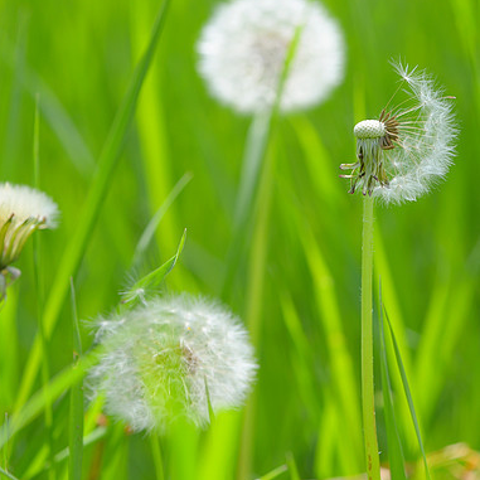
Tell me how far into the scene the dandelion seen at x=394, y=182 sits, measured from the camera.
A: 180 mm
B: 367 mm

B

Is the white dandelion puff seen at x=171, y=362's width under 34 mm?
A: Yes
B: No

B

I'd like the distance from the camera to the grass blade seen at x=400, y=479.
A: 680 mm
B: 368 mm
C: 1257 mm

B

